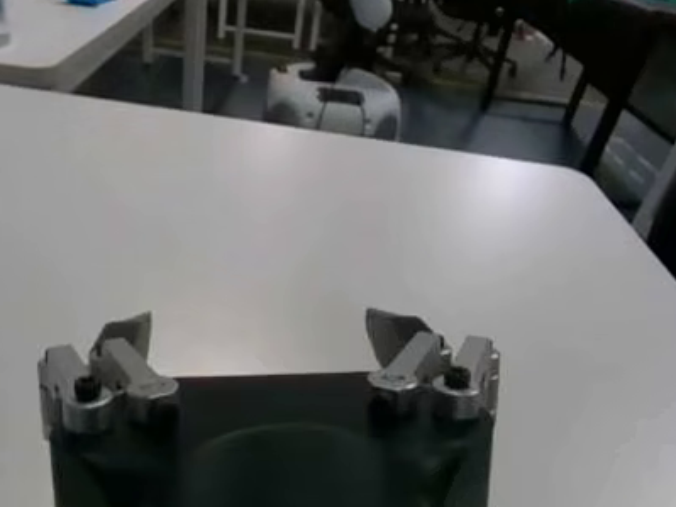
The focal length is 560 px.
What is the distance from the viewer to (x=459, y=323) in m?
0.384

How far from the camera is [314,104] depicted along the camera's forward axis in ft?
7.097

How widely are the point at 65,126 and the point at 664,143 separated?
331.5cm

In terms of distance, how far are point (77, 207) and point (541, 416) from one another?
34.1cm

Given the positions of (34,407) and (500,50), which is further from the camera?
(500,50)

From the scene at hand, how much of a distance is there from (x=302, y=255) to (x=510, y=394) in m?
0.165

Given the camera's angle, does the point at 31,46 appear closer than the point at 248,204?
No

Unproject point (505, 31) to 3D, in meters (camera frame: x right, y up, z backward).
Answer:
(0.841, 1.129, -2.930)

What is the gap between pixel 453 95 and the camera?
3.290 m

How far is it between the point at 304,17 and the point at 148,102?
158.9 centimetres

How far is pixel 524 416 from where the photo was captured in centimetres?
32.8

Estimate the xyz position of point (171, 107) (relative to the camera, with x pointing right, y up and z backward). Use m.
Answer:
(-0.778, 0.681, -2.538)

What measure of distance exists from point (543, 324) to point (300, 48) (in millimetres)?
3538

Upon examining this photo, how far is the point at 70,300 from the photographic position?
1.070 ft

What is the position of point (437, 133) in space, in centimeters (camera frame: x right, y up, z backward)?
(47.6, 58.7, -279.2)

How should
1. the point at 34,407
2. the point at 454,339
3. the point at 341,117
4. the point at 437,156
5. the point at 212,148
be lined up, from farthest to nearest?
1. the point at 341,117
2. the point at 437,156
3. the point at 212,148
4. the point at 454,339
5. the point at 34,407

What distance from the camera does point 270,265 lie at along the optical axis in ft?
1.291

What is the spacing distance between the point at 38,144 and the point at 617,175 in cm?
271.2

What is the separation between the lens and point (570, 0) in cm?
225.1

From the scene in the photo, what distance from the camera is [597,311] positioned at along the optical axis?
16.66 inches

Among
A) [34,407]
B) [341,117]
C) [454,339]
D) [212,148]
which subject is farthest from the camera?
[341,117]

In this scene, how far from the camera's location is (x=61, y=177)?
43.2cm
